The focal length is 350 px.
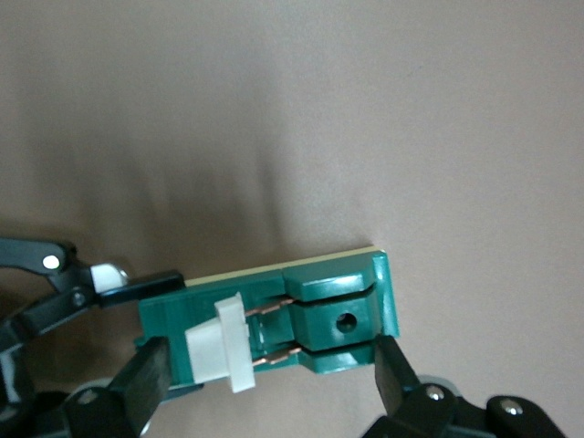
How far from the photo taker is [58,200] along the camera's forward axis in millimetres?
184

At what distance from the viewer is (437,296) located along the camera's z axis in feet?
0.659

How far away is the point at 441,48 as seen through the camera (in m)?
0.196

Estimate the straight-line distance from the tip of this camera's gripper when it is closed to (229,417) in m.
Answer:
0.064

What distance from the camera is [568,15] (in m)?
0.200

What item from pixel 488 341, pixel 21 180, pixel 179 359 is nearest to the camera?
pixel 179 359

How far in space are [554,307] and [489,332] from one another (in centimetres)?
4.2

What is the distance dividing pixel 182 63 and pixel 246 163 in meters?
0.063

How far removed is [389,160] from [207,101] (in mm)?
104

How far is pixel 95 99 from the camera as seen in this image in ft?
0.602

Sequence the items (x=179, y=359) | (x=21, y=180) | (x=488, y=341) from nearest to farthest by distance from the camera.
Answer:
(x=179, y=359) < (x=21, y=180) < (x=488, y=341)

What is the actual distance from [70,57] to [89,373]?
16.7 centimetres

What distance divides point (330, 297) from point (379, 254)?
3.7 cm

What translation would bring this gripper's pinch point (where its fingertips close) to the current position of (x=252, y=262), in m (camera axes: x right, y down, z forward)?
(-0.012, -0.037, 0.029)

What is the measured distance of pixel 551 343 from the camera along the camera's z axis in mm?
207

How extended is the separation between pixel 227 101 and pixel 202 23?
0.143 feet

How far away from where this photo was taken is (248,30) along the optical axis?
188 mm

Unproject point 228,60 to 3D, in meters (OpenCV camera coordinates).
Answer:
(-0.035, -0.085, 0.188)

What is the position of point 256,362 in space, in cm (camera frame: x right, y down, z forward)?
(-1.6, 6.2, 15.4)

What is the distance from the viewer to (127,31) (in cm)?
18.4

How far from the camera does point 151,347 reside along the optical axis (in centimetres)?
14.1

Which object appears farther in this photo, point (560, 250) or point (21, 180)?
point (560, 250)

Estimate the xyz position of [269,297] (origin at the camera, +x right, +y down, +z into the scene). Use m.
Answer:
(-0.011, 0.036, 0.163)

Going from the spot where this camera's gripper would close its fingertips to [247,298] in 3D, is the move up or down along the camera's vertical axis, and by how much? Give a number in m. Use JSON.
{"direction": "up", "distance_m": 0.024}

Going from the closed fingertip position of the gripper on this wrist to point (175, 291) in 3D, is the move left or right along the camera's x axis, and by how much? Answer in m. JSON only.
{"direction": "left", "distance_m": 0.046}

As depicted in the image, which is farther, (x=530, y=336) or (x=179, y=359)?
(x=530, y=336)

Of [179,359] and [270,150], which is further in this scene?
[270,150]
